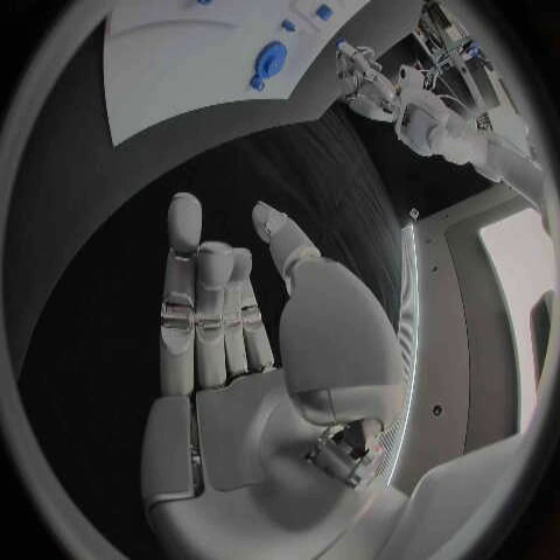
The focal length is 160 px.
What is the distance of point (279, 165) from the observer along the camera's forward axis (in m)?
0.906

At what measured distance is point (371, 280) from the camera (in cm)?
135.8

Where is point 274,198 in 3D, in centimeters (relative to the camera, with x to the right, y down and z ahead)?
(-0.3, -35.4, 82.3)

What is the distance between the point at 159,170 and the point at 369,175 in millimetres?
2674

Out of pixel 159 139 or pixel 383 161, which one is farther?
pixel 383 161

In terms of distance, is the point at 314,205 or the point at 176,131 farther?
the point at 314,205

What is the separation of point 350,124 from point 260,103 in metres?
3.070

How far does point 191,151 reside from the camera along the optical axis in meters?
0.238

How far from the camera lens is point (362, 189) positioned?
1.659 meters

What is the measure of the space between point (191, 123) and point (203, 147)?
0.252 ft

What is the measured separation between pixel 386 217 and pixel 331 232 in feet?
5.970

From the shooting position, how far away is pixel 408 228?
8.562 ft

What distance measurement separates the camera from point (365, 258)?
53.45 inches

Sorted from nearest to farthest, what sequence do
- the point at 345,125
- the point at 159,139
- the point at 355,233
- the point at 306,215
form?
the point at 159,139 < the point at 306,215 < the point at 355,233 < the point at 345,125

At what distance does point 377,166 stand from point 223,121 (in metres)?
3.445

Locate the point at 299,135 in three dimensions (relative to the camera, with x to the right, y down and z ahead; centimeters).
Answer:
(19.9, -96.0, 110.1)

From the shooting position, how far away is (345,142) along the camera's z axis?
1.703m

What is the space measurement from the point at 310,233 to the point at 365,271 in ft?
2.402

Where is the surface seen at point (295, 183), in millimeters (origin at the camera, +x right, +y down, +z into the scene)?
(134, -504, 960)

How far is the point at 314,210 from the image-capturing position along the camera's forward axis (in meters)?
1.020

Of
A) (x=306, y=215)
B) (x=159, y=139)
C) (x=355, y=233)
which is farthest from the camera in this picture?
(x=355, y=233)

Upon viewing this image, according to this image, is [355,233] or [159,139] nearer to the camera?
[159,139]

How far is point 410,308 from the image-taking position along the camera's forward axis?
1768mm
